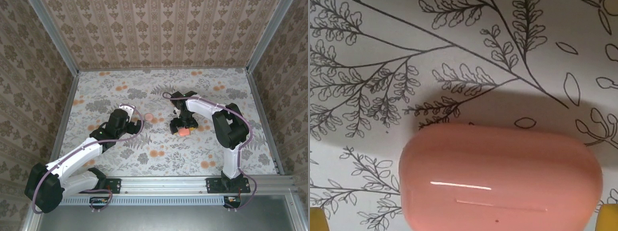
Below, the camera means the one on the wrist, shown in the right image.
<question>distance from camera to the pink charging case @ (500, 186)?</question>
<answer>Approx. 0.083 m.</answer>
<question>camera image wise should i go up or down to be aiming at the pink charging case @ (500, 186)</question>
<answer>Up.</answer>
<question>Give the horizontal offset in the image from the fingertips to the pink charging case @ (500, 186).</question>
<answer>Right: 0.010 m.</answer>
